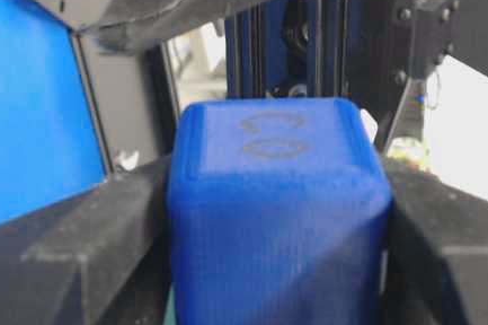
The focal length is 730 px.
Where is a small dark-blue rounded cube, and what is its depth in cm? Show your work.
Pixel: (278, 243)
Edge pixels: (170, 234), (386, 229)
Size in pixels = √((386 − 170)² + (234 − 229)²) = 216 px
Real size ≈ 3.4 cm
Depth = focal length × real size ÷ size in pixels = 730 × 3.4 ÷ 216 = 11.5 cm
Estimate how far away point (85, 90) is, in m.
0.669
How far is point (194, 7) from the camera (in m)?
0.160
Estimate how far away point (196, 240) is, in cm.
11.4
